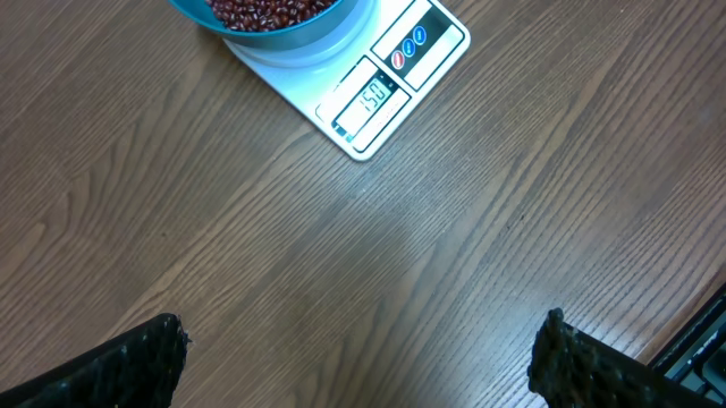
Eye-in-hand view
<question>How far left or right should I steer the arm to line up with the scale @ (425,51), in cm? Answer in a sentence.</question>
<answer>To line the gripper up with the scale @ (425,51), it needs to move 5.4 centimetres right.</answer>
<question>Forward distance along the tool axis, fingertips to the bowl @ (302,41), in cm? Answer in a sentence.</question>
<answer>Counting only the direction the gripper points, the bowl @ (302,41) is ahead of the jaw tips by 23.3 centimetres.</answer>
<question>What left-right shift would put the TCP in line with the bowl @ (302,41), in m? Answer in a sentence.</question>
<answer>The left-right offset of the bowl @ (302,41) with respect to the end effector is 0.047 metres left.</answer>
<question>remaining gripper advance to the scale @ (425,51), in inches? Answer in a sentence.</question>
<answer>Measured along the approach axis, the fingertips are short of the scale @ (425,51) by 11.0 inches.</answer>
